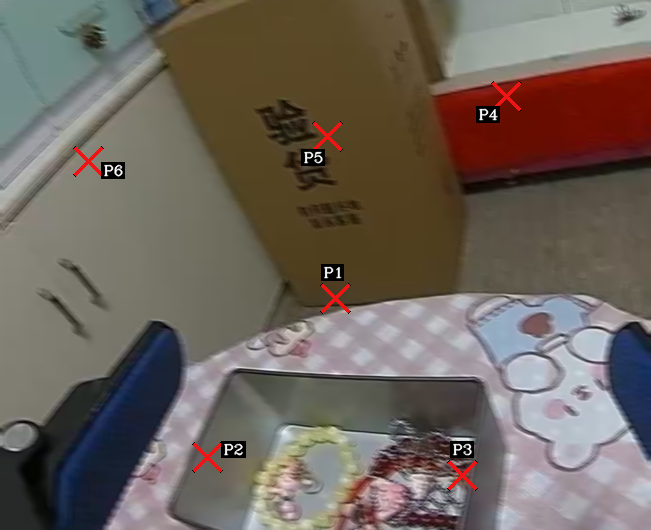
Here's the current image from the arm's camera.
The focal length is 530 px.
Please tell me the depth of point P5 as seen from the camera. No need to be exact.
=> 105 cm or so.
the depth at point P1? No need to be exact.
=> 141 cm from the camera.
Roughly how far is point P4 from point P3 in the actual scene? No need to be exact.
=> About 117 cm.
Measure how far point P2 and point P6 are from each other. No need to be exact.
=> The distance is about 77 cm.
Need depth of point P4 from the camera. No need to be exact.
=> I'd say 122 cm.
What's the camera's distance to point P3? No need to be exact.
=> I'd estimate 26 cm.
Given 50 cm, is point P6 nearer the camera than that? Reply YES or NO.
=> NO
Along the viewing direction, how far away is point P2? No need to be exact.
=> Maybe 27 cm.
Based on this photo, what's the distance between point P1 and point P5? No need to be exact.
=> Best guess: 50 cm.
